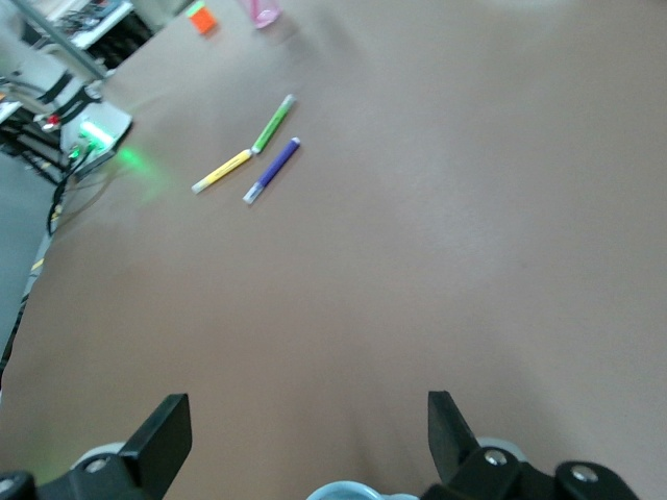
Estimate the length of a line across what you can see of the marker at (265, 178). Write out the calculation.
Physical size ≈ 13.4 cm
Edges: (246, 202), (298, 138)
Size in pixels = √((298 - 246)² + (202 - 138)²) = 82 px
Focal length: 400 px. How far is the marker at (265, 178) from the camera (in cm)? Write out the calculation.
Distance = focal length × physical size / size in pixels = 400 × 13.4 / 82 = 65.4 cm
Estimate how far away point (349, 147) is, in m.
0.596
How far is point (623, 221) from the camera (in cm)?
35.0
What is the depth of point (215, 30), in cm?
122.4
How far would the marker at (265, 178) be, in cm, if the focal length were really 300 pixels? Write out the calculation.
Distance = focal length × physical size / size in pixels = 300 × 13.4 / 82 = 49.0 cm
